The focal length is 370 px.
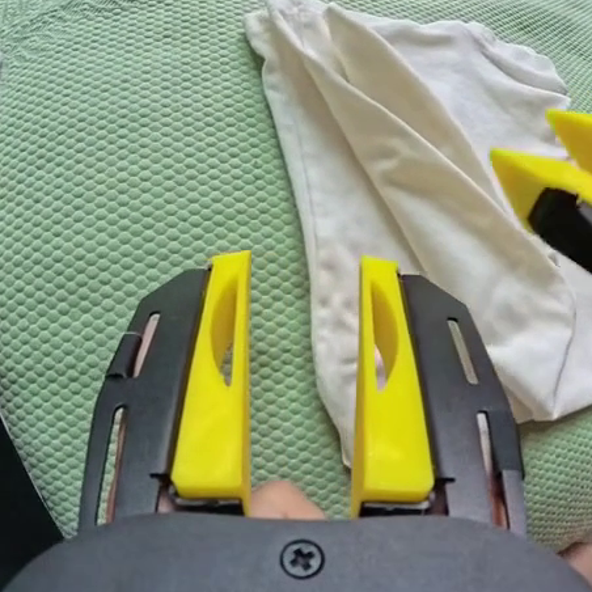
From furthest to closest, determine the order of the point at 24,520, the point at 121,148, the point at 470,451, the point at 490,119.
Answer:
the point at 490,119 > the point at 121,148 > the point at 24,520 > the point at 470,451

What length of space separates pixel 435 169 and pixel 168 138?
16.3 cm

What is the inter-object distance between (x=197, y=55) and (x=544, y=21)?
1.300 feet

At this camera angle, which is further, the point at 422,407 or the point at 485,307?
the point at 485,307

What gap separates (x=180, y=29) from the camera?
0.702 feet

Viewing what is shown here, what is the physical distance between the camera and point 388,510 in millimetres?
63

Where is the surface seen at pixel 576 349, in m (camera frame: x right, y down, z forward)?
(0.214, 0.043, 0.231)

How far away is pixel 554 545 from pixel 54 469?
1.213 ft

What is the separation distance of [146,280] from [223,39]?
0.175 m

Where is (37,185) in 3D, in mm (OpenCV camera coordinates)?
(-155, -64, 182)

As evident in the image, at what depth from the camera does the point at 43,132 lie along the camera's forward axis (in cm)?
18.6

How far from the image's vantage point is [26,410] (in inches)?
6.74

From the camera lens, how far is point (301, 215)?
0.208 m

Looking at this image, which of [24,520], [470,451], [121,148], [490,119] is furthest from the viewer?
[490,119]

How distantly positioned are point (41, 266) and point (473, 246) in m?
0.259

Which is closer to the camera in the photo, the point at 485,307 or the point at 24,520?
the point at 24,520

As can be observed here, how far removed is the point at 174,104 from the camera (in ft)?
0.670

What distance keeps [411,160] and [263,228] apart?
9.9cm

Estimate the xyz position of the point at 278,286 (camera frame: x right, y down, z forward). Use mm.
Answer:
(-10, -5, 205)

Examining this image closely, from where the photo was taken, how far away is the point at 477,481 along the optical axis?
2.45 inches

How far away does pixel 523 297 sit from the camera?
223 millimetres

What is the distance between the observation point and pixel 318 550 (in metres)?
0.049

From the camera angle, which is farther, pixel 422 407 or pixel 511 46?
pixel 511 46
